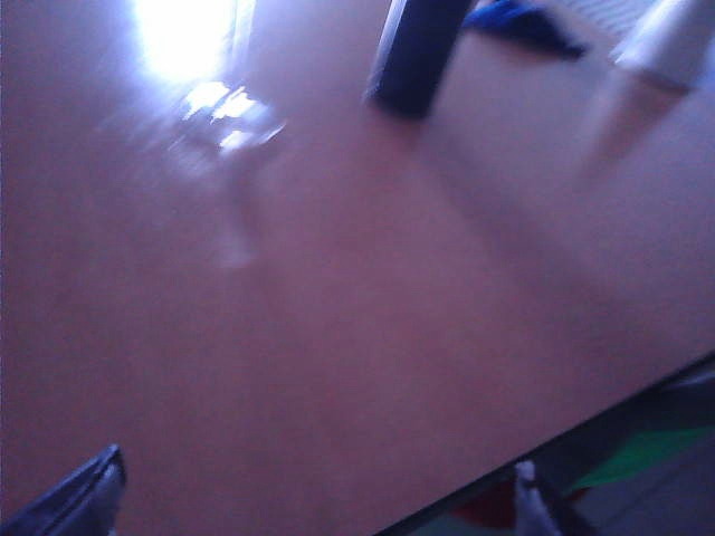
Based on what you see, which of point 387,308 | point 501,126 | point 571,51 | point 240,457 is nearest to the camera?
point 240,457

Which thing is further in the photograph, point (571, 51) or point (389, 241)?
point (571, 51)

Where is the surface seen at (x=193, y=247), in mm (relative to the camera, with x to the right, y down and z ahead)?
(-97, -12, 284)

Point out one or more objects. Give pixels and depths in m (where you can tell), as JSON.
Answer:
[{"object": "smeared glass", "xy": [229, 124]}, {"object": "thermos", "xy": [413, 57], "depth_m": 0.460}]

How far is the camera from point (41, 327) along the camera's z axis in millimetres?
224

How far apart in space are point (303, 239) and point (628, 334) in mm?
227

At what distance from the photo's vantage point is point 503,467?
24.2cm

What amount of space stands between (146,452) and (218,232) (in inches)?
5.35

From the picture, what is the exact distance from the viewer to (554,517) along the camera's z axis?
8.2cm

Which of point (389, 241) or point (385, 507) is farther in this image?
point (389, 241)

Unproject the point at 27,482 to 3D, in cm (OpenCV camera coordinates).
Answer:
(-12.1, 7.6, 18.0)

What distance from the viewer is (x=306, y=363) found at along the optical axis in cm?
25.1

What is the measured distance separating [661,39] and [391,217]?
72.0 cm

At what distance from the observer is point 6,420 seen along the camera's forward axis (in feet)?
0.633

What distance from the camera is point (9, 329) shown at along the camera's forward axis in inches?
8.61

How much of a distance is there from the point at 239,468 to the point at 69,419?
69 millimetres

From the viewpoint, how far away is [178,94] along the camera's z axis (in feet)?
1.293

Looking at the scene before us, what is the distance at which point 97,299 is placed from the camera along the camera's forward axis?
0.242m
